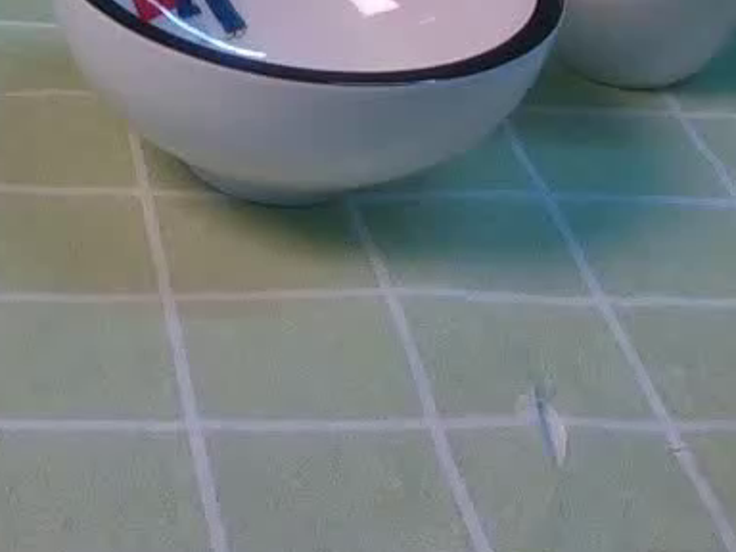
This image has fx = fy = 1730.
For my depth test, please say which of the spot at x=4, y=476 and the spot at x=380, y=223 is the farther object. It would be the spot at x=380, y=223.
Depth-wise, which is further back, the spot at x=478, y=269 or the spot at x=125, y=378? The farther one is the spot at x=478, y=269.
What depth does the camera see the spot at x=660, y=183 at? Its depth is about 42.6 cm.
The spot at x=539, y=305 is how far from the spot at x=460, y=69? approx 5.8 cm
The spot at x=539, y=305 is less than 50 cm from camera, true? Yep
